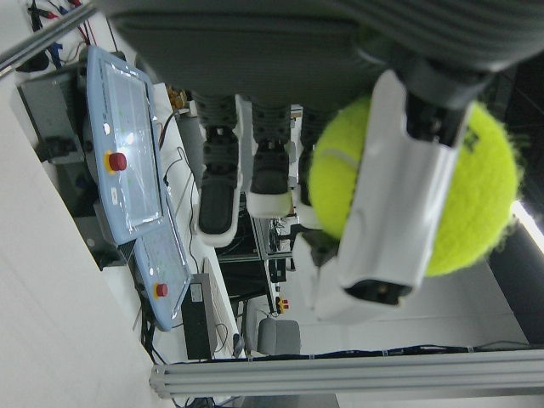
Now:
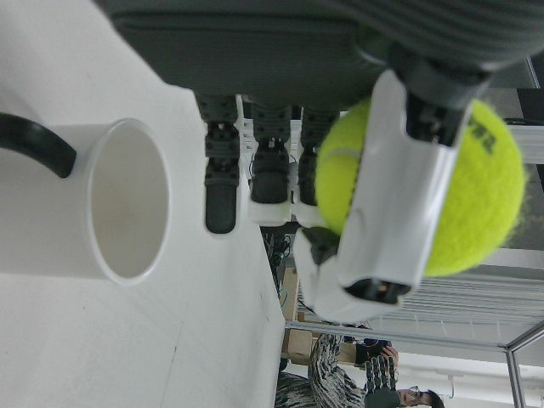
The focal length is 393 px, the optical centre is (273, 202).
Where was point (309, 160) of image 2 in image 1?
moved
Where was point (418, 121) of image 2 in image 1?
on the gripper
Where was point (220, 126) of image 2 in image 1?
moved
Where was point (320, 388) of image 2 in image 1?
out of view
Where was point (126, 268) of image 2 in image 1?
out of view
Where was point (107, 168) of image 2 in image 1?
out of view
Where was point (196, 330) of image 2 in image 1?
out of view
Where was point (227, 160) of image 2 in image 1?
moved
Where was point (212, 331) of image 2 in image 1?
out of view
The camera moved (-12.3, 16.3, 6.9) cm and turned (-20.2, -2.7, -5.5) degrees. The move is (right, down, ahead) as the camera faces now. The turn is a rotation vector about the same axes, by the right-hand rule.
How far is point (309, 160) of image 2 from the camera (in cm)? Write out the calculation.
Match in image 1: it moved, so can't triangulate
Depth ≈ 17.2 cm
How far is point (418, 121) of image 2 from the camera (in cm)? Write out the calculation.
Match in image 1: it moves with the camera, so can't triangulate
Depth ≈ 7.7 cm
